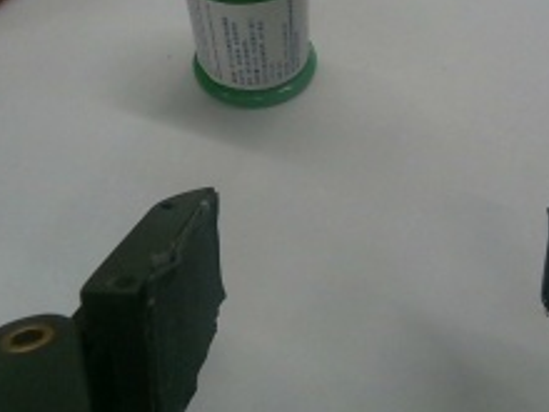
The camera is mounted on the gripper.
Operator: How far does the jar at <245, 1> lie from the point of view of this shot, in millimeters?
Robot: 139
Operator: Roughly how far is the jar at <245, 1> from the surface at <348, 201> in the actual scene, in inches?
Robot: 2.3
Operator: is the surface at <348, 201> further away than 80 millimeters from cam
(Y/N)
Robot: Y
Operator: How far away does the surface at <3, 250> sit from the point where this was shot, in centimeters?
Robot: 14.9
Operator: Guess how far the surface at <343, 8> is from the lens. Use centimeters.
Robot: 19.5
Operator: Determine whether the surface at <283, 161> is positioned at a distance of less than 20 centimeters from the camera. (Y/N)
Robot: Y
